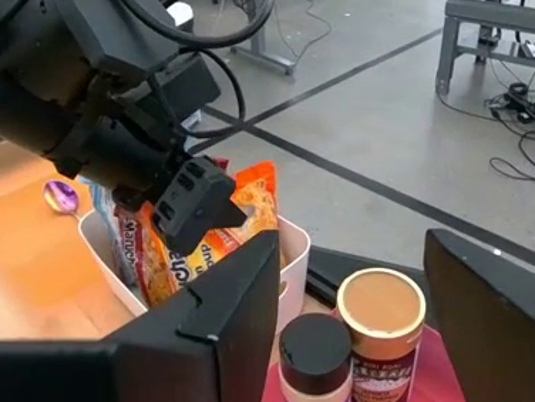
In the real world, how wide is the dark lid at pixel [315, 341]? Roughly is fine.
4 centimeters.
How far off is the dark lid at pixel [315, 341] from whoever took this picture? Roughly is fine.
28 centimeters.
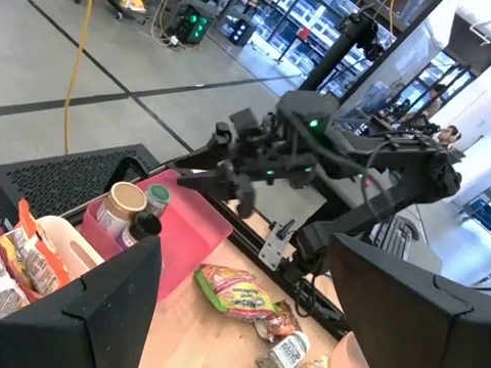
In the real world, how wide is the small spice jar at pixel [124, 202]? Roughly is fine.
5 centimeters.
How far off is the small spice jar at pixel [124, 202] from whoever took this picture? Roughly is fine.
49 centimeters.
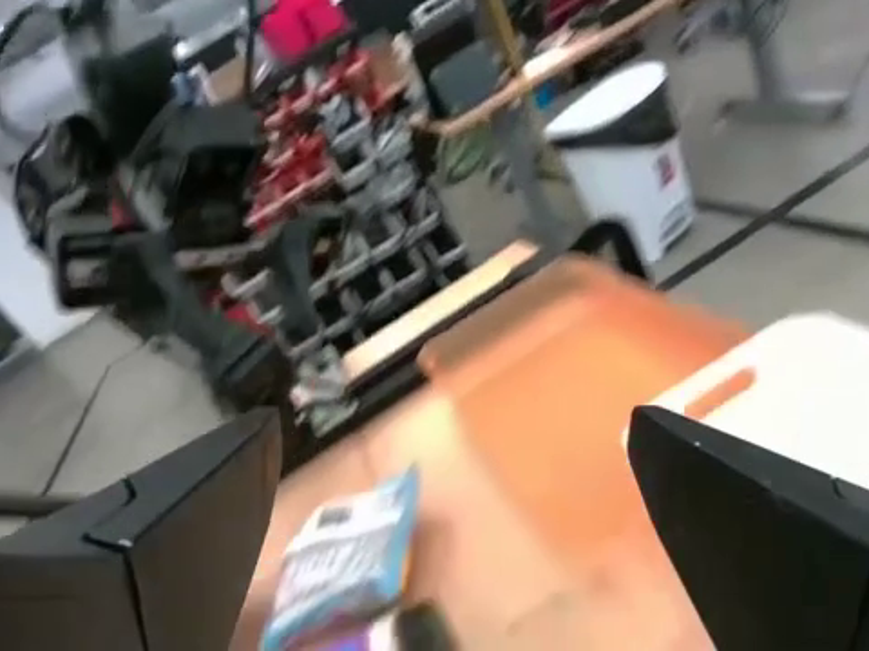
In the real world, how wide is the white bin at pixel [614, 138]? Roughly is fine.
38 centimeters.
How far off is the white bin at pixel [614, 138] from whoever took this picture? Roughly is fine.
194 centimeters.
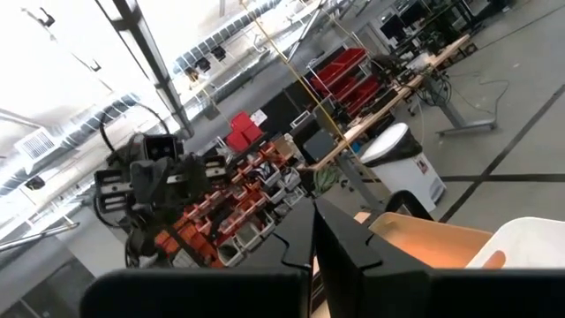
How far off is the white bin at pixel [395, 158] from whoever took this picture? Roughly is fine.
202 centimeters.
